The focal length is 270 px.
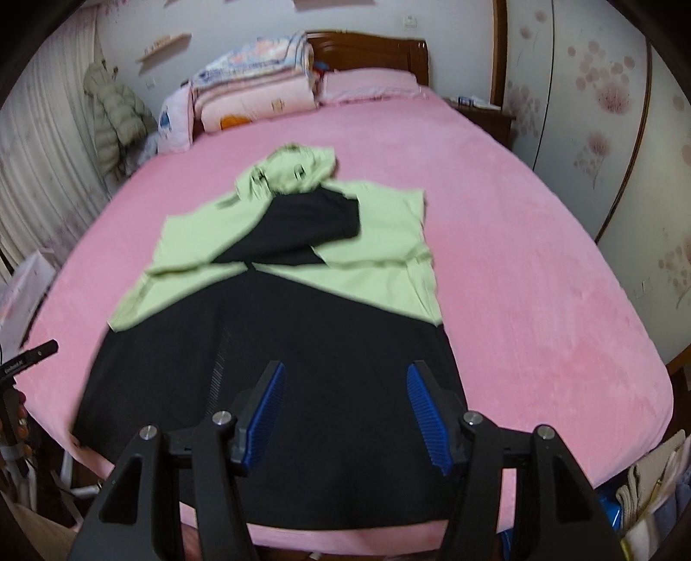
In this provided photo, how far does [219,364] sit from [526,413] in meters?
0.365

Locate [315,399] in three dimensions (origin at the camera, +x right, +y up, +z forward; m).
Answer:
(-0.032, -0.107, 0.260)

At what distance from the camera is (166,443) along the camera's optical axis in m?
0.062

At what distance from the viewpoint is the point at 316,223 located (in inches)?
17.40

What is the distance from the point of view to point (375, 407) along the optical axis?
24.9 cm

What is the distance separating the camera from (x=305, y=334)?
311mm

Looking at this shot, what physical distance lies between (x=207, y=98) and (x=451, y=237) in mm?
1427

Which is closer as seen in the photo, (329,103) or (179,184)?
(179,184)

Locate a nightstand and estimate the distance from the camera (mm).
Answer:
(484, 117), 1236 mm

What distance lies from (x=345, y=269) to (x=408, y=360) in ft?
0.544

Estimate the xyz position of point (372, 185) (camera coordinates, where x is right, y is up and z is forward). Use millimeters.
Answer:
(57, 239, 533)

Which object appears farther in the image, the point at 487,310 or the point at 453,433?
the point at 487,310

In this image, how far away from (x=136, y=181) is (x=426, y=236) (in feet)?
4.548

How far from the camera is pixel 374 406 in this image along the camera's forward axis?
24.9 cm

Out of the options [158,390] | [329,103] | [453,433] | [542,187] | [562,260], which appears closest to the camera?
[453,433]

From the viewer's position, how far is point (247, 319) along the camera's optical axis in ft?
1.100

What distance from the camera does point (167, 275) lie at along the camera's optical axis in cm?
41.5

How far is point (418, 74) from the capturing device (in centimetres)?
127.3

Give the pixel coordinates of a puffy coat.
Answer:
[117, 121]
